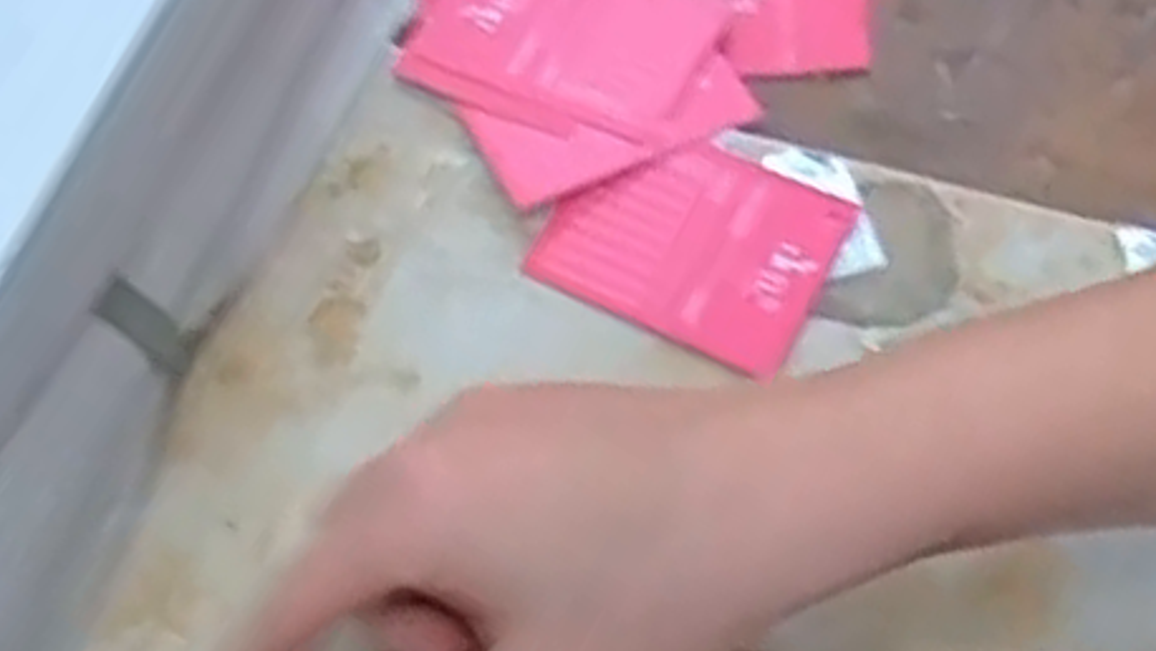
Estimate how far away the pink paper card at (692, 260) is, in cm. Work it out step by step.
Edge pixels: (554, 209), (805, 324)
Physical size ~ 7.2 cm
Size in the image = sqrt((805 - 554)**2 + (324 - 209)**2) = 276 px
Focal length ~ 1750 px
Depth = focal length * physical size / size in the image = 1750 * 7.2 / 276 = 45.7 cm
